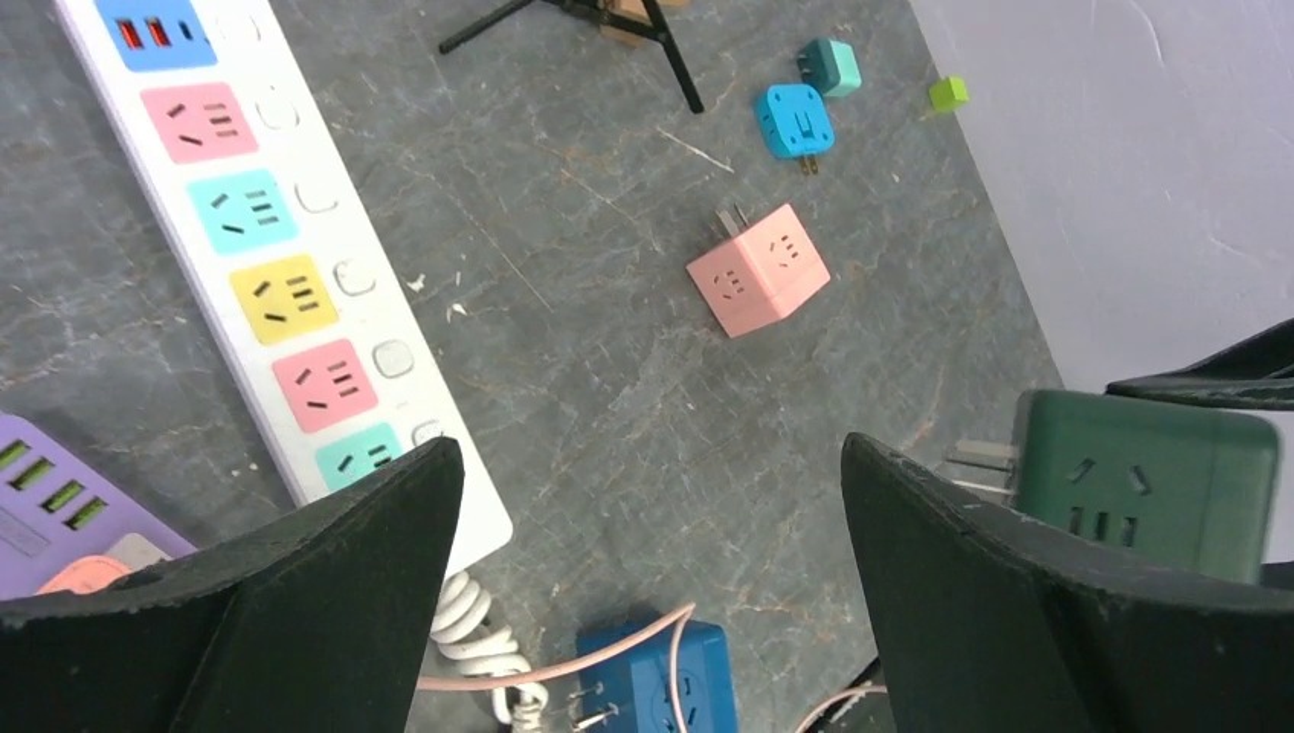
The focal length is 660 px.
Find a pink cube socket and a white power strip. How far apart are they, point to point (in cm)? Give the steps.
Pink cube socket: pixel (762, 274), depth ≈ 40.8 cm
White power strip: pixel (222, 130), depth ≈ 28.7 cm
Offset in the image plane ≈ 26.0 cm
Depth offset = 40.8 − 28.7 = 12.1 cm
Straight-line distance = √(offset in the image plane² + depth offset²) = √(26.0² + 12.1²) = 28.7 cm
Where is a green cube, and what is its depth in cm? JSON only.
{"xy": [949, 95], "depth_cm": 65.6}
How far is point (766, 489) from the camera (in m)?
0.452
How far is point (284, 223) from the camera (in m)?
0.294
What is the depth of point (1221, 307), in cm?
61.0
